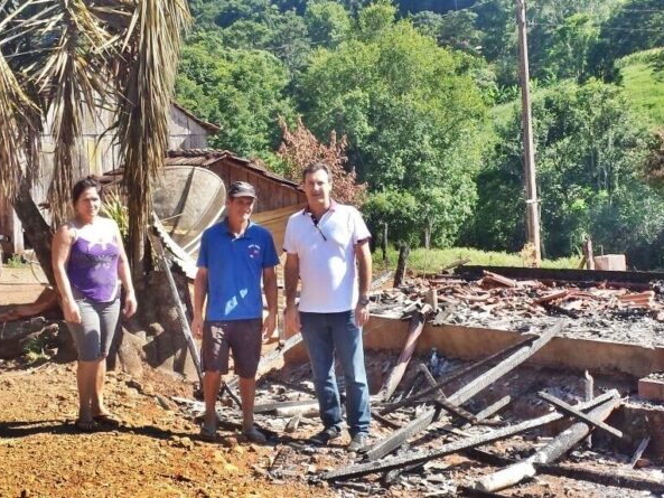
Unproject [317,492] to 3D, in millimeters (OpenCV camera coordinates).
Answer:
(-83, 1409, 5178)

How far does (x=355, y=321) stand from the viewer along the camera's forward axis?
5.94m

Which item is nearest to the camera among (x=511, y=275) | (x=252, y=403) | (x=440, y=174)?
(x=252, y=403)

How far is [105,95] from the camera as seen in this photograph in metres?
8.90

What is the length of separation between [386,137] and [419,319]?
2389 centimetres

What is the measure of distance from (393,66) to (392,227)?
8.77m

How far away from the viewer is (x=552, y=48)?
55837 mm

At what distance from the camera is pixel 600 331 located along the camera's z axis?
8773 millimetres

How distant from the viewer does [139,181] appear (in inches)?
338

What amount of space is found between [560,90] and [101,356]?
1392 inches

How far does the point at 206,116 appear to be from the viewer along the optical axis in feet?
126

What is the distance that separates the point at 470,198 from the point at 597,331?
988 inches

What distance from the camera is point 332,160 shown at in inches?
1093

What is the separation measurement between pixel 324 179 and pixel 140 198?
337 cm

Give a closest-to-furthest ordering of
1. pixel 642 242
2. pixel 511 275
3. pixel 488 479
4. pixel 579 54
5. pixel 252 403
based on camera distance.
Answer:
1. pixel 488 479
2. pixel 252 403
3. pixel 511 275
4. pixel 642 242
5. pixel 579 54

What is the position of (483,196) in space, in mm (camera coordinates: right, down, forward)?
(5915, -2059, 34880)

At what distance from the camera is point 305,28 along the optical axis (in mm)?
71554

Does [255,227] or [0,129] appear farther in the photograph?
[0,129]

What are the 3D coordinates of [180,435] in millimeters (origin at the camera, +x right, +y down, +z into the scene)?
(-1036, 1283, 6188)

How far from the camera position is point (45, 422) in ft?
21.1

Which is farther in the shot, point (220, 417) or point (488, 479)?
point (220, 417)

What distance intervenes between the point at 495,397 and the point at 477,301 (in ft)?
8.12

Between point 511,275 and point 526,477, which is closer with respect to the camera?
point 526,477
